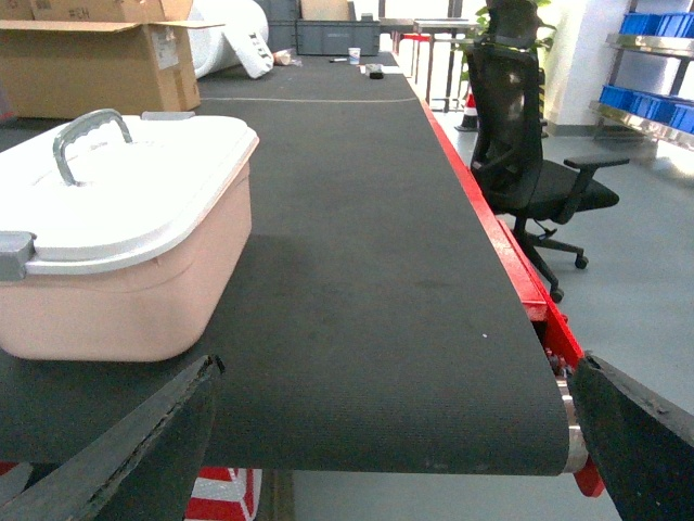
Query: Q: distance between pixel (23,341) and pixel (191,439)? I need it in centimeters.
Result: about 38.3cm
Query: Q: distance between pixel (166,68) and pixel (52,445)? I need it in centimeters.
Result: about 114.8cm
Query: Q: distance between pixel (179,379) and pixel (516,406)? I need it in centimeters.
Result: about 34.4cm
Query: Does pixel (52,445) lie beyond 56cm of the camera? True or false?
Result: false
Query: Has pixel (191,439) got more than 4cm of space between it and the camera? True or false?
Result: true
